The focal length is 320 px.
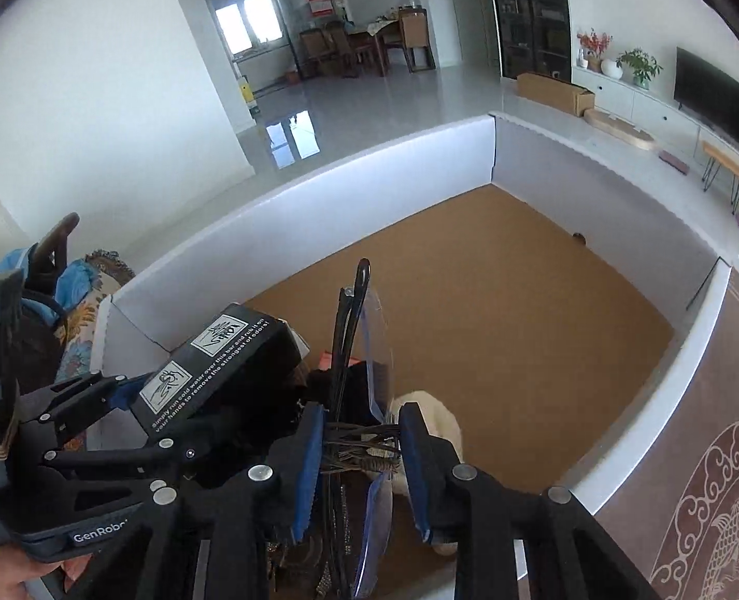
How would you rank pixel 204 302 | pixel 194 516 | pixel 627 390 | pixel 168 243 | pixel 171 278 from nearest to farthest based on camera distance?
pixel 194 516 < pixel 627 390 < pixel 171 278 < pixel 204 302 < pixel 168 243

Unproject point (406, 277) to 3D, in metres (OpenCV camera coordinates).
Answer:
(0.032, -0.020, 0.283)

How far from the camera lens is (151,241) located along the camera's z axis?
5.106ft

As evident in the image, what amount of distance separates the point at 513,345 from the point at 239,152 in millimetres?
1842

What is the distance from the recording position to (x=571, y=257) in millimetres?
264

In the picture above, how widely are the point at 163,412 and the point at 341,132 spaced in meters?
2.220

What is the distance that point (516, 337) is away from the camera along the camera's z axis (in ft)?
0.742

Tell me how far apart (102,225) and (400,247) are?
6.123 ft

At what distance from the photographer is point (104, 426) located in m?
0.137

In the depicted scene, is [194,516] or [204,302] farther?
[204,302]

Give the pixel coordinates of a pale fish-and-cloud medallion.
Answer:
[715,493]

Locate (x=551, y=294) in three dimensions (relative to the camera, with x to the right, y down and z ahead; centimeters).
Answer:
(15.7, -0.8, 24.4)

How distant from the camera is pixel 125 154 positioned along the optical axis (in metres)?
1.175

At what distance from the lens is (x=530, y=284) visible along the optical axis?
25.4cm

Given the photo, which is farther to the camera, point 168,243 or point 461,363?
point 168,243

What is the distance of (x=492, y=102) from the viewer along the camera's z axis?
2053mm

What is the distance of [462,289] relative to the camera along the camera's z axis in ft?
0.865

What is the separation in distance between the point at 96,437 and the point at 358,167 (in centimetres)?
28.2
